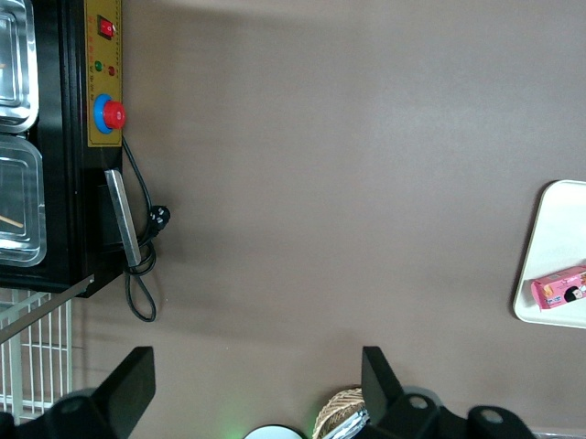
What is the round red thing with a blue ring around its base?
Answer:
A push button
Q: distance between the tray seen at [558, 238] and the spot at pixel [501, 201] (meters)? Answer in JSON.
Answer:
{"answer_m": 0.118}
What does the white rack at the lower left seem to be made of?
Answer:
It seems to be made of white-coated metal wire.
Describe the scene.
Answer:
A plain grey-brown surface fills most of the view, with a black machine holding clear containers at the upper left and a white wire rack below it. A white tray with a small pink package sits at the right edge. Black gripper fingers reach in from the bottom, near a woven item and a round white object.
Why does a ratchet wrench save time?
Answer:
It turns a fastener in one direction and swings back freely, so you needn't lift it off and reposition it each time.
